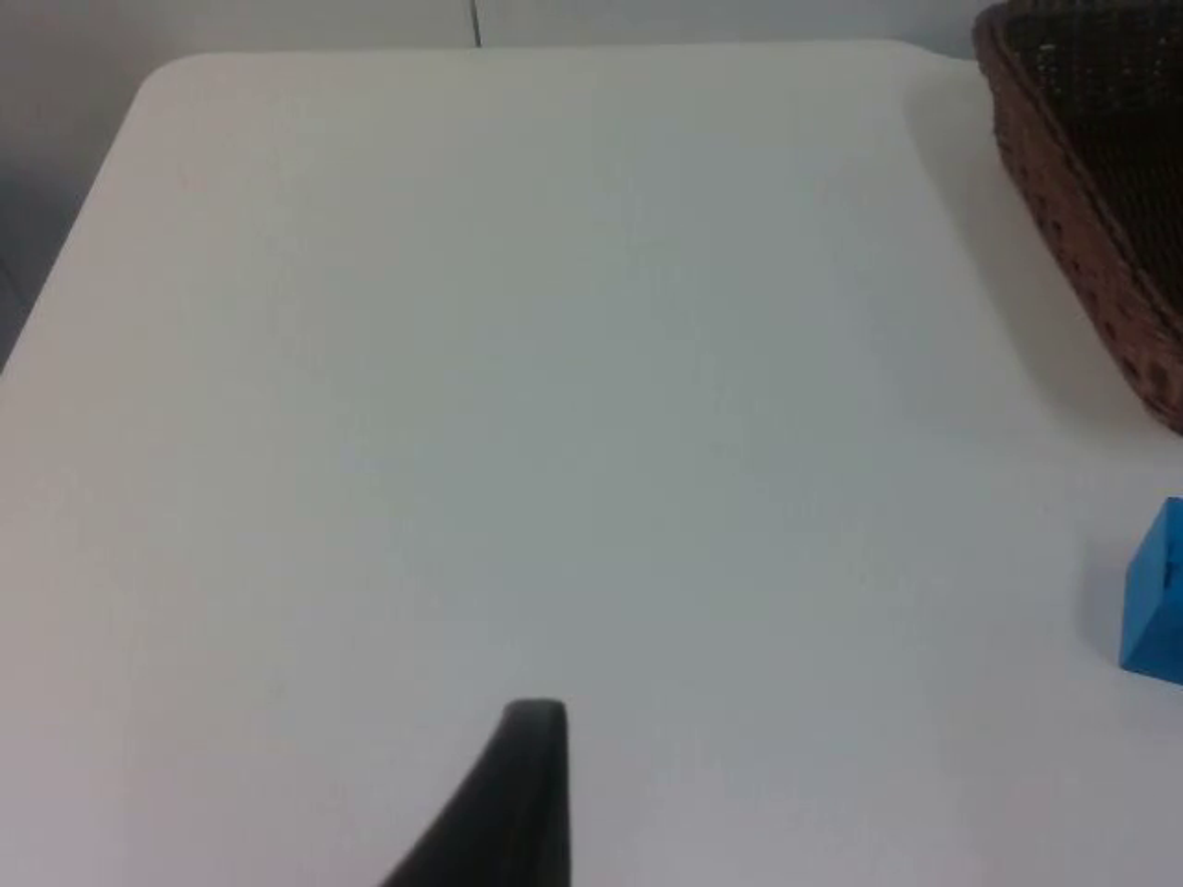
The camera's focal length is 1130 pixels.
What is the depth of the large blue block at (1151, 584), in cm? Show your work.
Real size ~ 5.6 cm
Opposite edges: (1151, 529), (1151, 675)
Size in the image = 675 - 529 = 146 px
Depth = focal length * real size / size in the image = 1130 * 5.6 / 146 = 43.3 cm
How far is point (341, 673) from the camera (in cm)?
45.2
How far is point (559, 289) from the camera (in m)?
0.596
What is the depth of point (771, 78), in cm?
71.8
